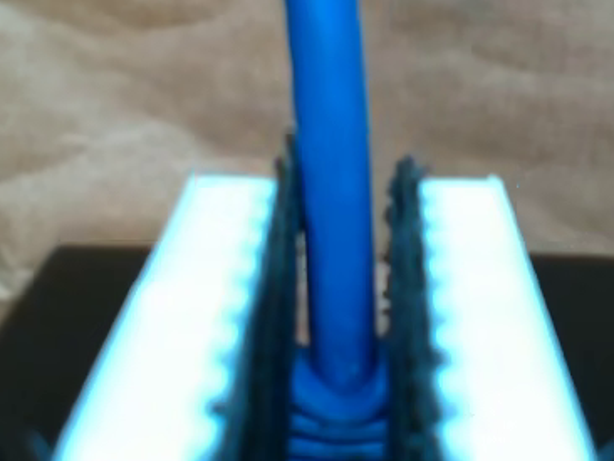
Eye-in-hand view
(1) Give me the range from the camera to the spot at pixel (395, 59). Use inches.
Solution: Estimated at 13.7 in.
(2) From the camera, how far is the spot at pixel (567, 175) (inches)?
Solution: 14.3 in from the camera.
(3) Depth to the spot at pixel (260, 113), please. Use inches.
Solution: Close to 14.4 in.
(4) Range to the spot at pixel (36, 156) (inches)?
Solution: That's 14.7 in.
(5) how far away is the spot at pixel (460, 173) from the camera in this shot
Use inches.
Solution: It's about 14.5 in away.
